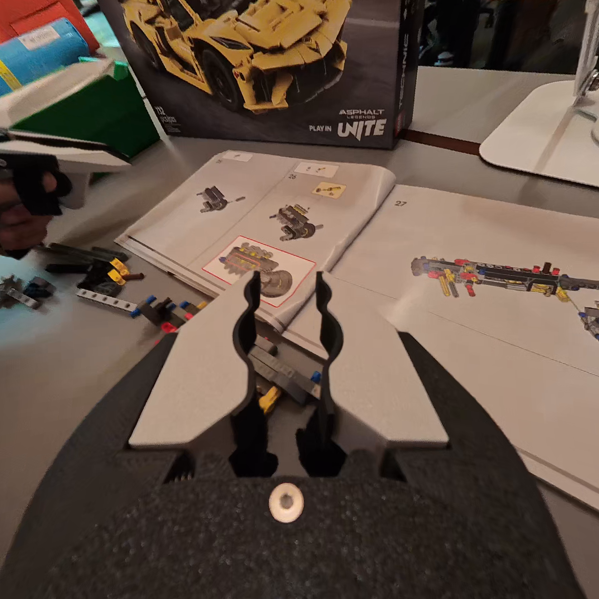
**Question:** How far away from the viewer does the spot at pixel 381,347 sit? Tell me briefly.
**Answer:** From the viewpoint of this photo, the spot at pixel 381,347 is 8.9 cm away.

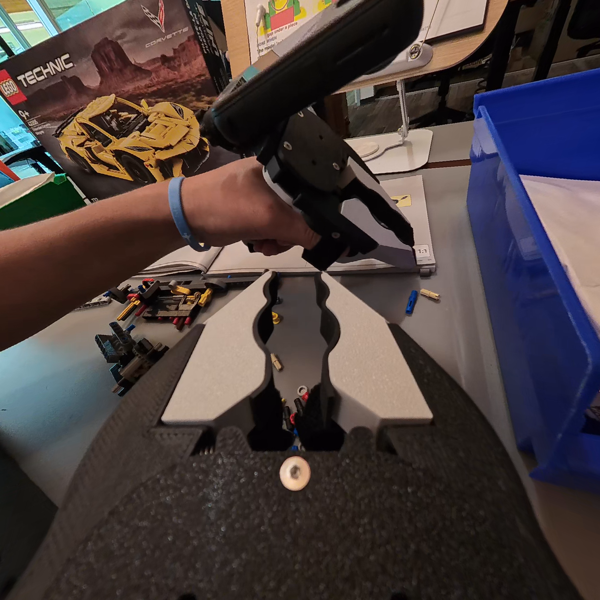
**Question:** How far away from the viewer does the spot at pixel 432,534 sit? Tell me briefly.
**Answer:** From the viewpoint of this photo, the spot at pixel 432,534 is 4.2 cm away.

